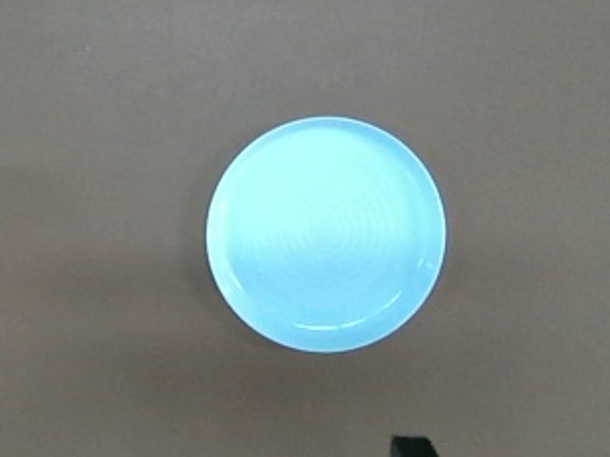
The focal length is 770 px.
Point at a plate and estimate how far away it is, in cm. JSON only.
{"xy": [324, 215], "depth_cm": 60.6}
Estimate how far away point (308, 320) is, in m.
0.61
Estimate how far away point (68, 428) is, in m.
0.63
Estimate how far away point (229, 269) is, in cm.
60.7
